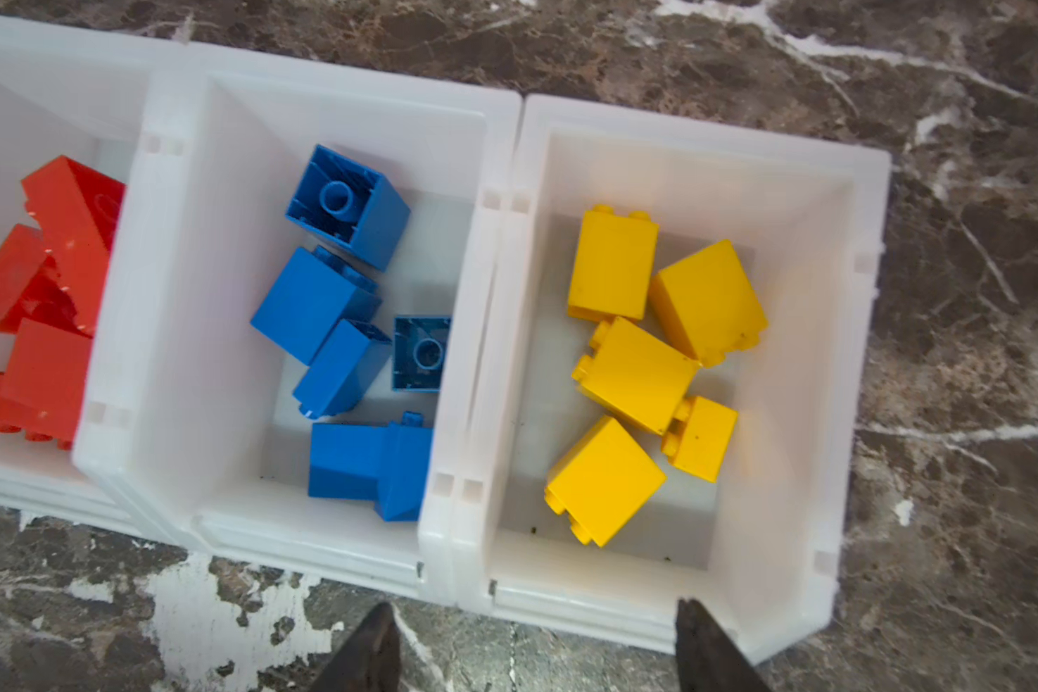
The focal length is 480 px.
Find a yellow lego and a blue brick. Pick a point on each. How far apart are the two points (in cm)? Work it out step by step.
Yellow lego: pixel (606, 476), depth: about 19.4 cm
Blue brick: pixel (348, 206), depth: about 19.6 cm
Gap in the image plane: about 14.8 cm
Depth gap = 19.6 - 19.4 = 0.2 cm
Straight-line distance = sqrt(gap in the image plane^2 + depth gap^2) = sqrt(14.8^2 + 0.2^2) = 14.8 cm
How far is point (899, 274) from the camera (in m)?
0.227
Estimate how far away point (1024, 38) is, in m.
0.230
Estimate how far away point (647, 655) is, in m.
0.223
